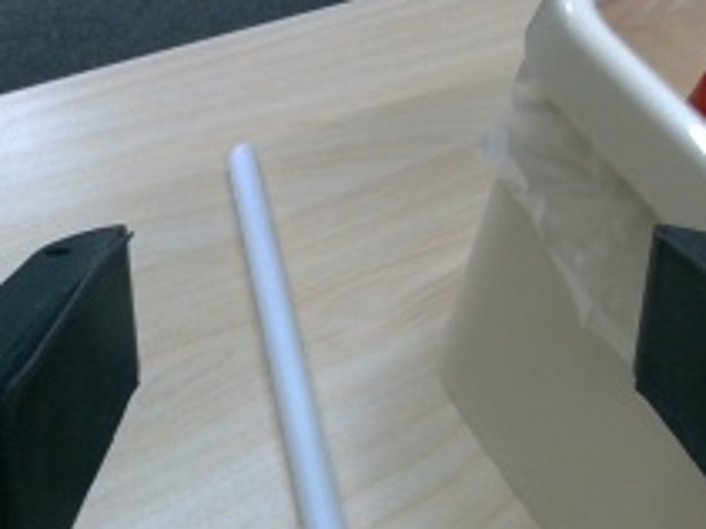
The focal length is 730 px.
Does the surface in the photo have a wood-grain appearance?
Yes, it does.
Pixel (31, 403) — depth (centimeters)? Leave out the unit.
7.0
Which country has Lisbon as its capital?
Portugal
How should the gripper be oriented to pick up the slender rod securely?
With its jaws closing across the rod's narrow width.
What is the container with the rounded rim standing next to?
A long, thin, pale rod.
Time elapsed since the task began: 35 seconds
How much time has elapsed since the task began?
35 seconds
